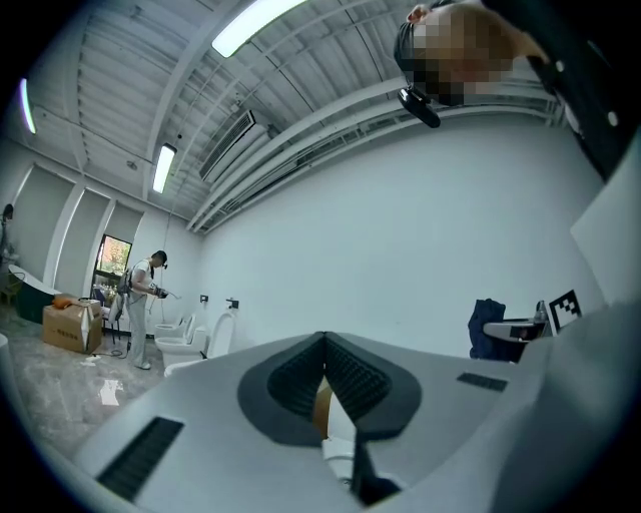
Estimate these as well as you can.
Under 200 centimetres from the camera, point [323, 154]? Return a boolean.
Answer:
True
